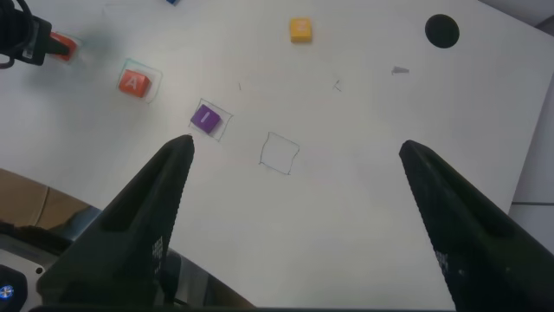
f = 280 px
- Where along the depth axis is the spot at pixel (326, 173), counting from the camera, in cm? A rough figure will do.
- Depth: 41cm.
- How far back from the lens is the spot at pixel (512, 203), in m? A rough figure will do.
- It's roughly 0.46m from the lens.
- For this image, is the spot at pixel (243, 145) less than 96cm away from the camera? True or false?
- true
